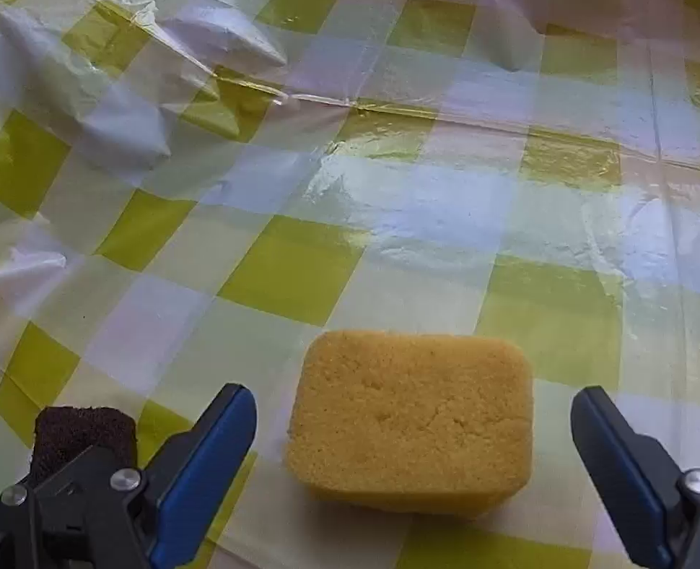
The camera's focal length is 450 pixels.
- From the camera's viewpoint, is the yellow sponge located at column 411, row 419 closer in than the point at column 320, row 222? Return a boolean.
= True
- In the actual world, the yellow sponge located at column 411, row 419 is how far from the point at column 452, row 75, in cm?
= 24.3
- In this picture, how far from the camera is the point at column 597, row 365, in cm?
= 13.9
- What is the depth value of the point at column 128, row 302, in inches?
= 8.1
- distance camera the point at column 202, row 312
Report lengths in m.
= 0.192
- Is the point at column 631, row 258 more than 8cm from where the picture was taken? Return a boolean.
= True
